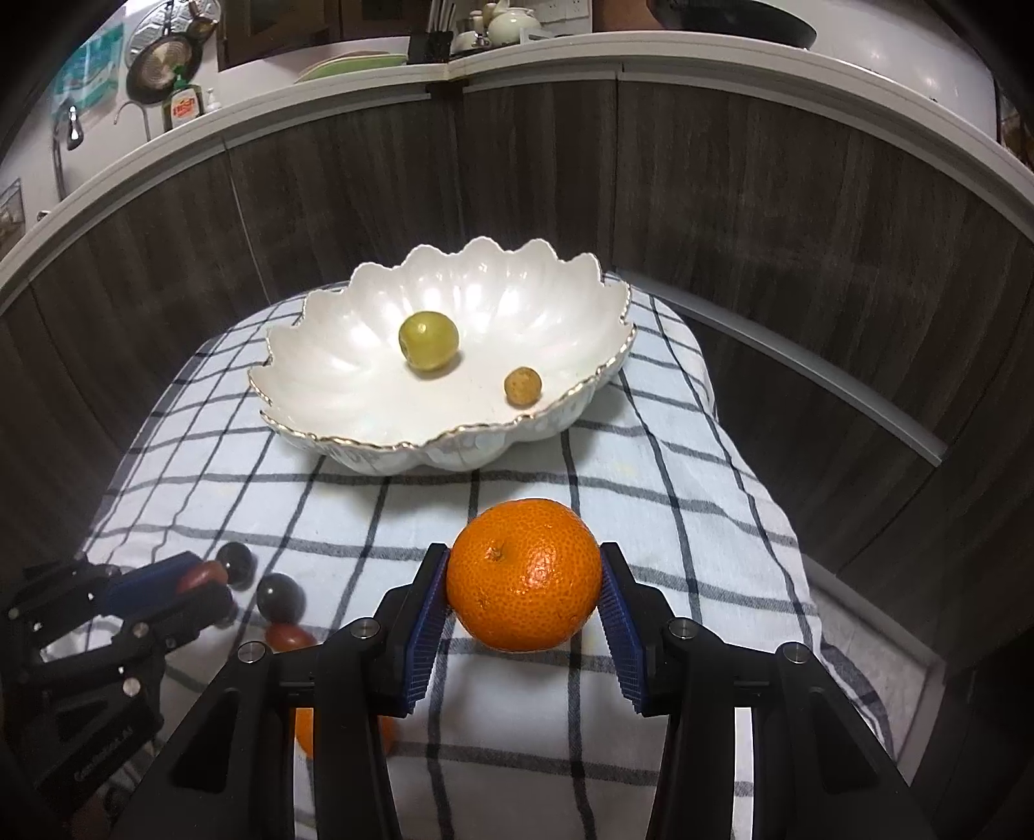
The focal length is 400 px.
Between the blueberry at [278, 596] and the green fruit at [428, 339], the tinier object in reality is the blueberry.
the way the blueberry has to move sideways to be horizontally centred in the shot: right.
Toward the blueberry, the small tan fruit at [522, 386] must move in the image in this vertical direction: down.
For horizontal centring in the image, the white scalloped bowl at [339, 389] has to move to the right.
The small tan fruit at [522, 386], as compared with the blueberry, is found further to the right in the image.
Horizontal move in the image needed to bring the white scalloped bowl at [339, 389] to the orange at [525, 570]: right.
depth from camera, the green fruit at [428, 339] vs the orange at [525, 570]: farther
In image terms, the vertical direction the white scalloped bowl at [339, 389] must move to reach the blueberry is down.
